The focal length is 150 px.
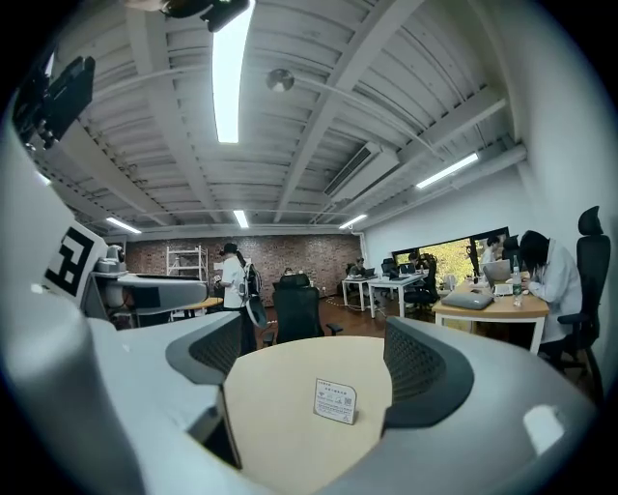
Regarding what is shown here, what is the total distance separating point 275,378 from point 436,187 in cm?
390.2

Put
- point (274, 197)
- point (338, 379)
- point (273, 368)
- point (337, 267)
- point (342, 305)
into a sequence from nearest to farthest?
point (338, 379) < point (273, 368) < point (274, 197) < point (342, 305) < point (337, 267)

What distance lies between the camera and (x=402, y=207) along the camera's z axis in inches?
129.35

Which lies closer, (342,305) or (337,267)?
(342,305)

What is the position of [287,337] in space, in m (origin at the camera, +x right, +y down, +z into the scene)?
(-0.238, 0.900, 1.284)

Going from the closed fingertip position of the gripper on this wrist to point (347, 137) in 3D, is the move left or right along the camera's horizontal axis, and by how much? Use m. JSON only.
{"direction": "right", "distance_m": 0.517}

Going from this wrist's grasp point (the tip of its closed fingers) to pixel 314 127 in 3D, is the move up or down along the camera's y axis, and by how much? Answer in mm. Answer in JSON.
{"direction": "up", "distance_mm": 1349}

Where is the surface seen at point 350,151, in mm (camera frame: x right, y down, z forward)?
(623, -1535, 2078)

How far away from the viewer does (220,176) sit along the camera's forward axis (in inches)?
88.39

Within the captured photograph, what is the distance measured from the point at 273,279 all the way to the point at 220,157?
347.8 centimetres

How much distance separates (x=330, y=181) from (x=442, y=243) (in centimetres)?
317.0

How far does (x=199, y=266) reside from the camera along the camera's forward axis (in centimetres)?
318.6

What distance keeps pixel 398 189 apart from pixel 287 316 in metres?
3.922

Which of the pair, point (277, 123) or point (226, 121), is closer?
point (226, 121)

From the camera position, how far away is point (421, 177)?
276.5cm

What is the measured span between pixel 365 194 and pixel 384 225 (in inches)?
80.78

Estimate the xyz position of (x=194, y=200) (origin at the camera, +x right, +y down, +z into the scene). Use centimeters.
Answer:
(-275.2, -107.2, 281.1)

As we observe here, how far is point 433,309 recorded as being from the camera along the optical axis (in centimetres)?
84.7

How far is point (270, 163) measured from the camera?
2208 millimetres

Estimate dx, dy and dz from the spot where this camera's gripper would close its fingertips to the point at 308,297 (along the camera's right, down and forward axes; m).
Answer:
(-0.024, 0.475, 1.349)

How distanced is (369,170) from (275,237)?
340.7cm

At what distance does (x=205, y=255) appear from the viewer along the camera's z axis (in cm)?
373.1

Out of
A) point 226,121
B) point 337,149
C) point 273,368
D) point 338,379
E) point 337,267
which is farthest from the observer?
point 337,267

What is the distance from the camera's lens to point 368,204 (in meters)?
4.238

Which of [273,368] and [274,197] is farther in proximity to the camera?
[274,197]

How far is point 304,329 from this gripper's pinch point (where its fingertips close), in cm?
144.4

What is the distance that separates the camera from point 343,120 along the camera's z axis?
151.0 cm
